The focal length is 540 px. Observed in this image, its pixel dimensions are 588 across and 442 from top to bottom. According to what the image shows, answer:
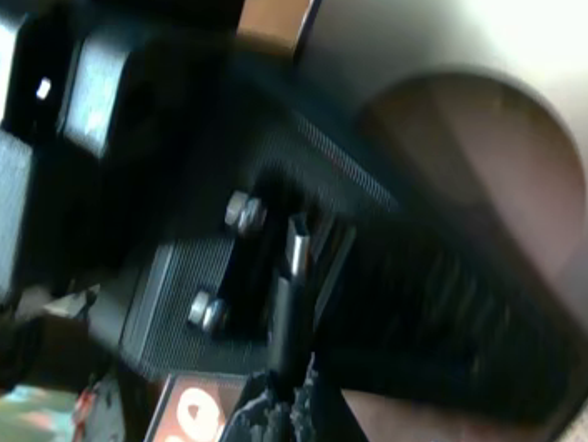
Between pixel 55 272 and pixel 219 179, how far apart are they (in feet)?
0.102

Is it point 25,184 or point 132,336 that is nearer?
point 25,184

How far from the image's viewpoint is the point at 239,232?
9.0 centimetres

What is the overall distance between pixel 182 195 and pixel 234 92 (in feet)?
0.066

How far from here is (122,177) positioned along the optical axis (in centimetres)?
9.0

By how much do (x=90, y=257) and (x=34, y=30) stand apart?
0.124 ft

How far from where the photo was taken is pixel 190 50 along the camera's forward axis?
84 millimetres

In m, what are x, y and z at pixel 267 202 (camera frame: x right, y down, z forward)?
(-0.005, -0.003, 0.091)

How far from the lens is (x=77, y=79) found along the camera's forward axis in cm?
7.8

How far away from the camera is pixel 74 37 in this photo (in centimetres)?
7.8

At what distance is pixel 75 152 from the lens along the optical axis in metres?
0.081

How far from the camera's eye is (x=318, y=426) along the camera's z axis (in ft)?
0.238

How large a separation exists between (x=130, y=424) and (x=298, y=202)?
362 mm

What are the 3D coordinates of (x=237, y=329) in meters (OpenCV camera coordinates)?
(-0.010, 0.019, 0.095)

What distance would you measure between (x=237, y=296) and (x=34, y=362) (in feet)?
1.240

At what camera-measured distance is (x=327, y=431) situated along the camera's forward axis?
7.1 cm

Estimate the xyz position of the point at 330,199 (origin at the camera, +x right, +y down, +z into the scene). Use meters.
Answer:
(0.006, -0.004, 0.090)

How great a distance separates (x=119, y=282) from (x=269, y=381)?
0.034 meters

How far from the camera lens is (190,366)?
0.097 m
